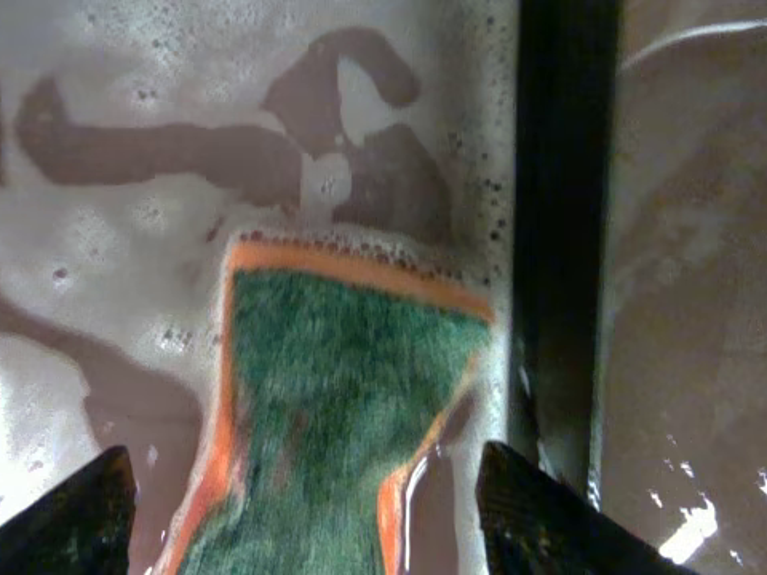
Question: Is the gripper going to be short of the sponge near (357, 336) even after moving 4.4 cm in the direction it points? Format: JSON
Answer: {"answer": false}

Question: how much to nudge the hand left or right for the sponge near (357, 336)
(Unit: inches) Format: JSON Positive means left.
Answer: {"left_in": -0.4}

